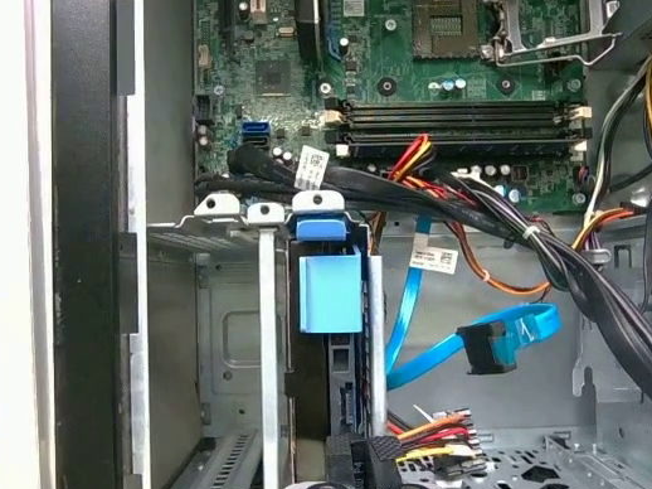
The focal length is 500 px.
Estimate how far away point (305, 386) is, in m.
0.173
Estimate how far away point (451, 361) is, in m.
0.325
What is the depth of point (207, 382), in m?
0.319
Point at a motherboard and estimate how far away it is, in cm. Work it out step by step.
Pixel: (340, 57)
Opposite edges: (195, 85), (583, 85)
Apparent size = 583 - 195 = 388 px
Actual size ≈ 24.3 cm
Distance from the camera = focal length · actual size / apparent size = 500 · 24.3 / 388 = 31.3 cm
